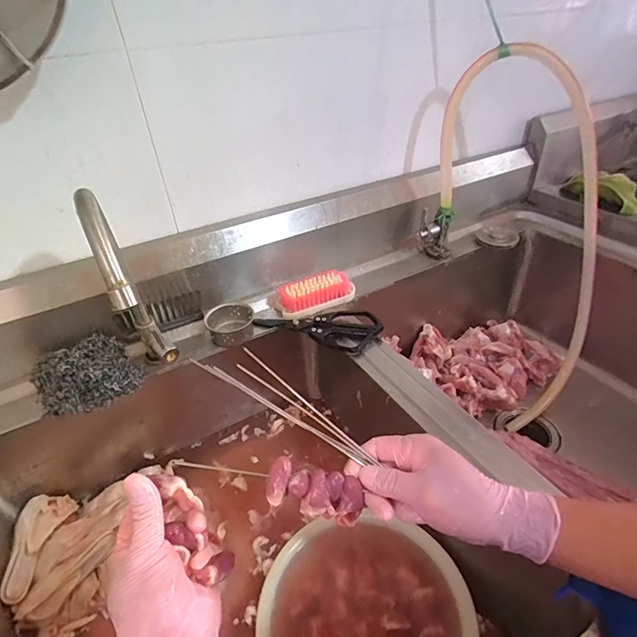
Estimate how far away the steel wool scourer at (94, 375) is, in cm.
55.7
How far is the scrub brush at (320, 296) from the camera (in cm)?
70.6
